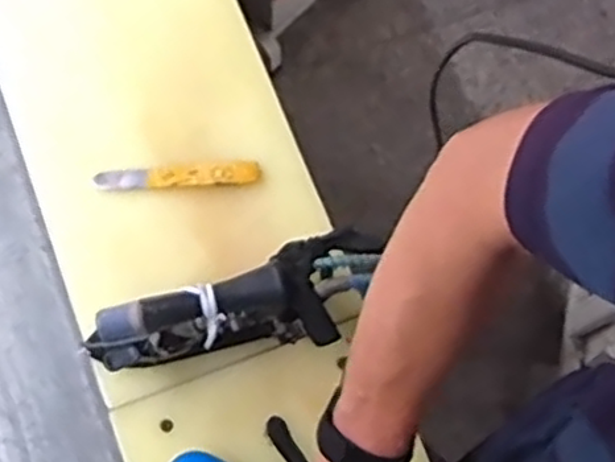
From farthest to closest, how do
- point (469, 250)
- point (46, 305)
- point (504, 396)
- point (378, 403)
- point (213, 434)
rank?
point (504, 396), point (46, 305), point (213, 434), point (378, 403), point (469, 250)

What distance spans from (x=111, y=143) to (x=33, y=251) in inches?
5.57

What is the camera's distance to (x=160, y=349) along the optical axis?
72.9 centimetres

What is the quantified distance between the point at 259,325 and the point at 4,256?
295mm

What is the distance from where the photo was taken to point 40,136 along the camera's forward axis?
84.0 centimetres

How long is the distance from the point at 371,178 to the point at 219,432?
3.271 feet

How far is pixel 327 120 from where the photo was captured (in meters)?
1.670

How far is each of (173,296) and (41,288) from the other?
223 millimetres

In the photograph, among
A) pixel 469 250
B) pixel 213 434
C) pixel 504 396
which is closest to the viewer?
pixel 469 250

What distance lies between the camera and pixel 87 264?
0.786m

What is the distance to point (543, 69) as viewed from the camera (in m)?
1.794

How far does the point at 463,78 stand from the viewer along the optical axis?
1.795 m

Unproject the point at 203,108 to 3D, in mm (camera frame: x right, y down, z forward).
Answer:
(-109, -128, 871)

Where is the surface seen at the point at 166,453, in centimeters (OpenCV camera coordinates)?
(-13.1, 20.7, 75.7)

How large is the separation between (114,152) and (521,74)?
3.878ft

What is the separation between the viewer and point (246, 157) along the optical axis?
2.815ft

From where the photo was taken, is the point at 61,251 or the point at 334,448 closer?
the point at 334,448

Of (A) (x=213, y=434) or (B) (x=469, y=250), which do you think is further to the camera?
(A) (x=213, y=434)

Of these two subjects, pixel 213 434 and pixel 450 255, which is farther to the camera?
pixel 213 434

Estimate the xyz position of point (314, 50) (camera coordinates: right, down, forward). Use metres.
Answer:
(0.015, -0.359, 1.644)

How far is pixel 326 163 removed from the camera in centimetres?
166.7

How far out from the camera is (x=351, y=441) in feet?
1.676

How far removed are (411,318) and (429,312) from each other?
0.012 metres
